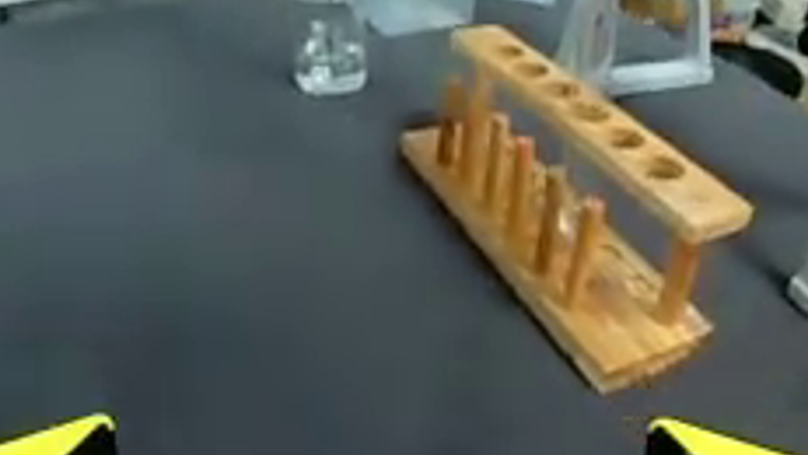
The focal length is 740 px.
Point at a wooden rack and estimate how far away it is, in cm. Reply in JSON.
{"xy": [617, 313], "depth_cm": 34.0}
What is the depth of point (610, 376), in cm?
30.8
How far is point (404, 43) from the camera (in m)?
0.69
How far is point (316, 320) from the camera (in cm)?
36.0
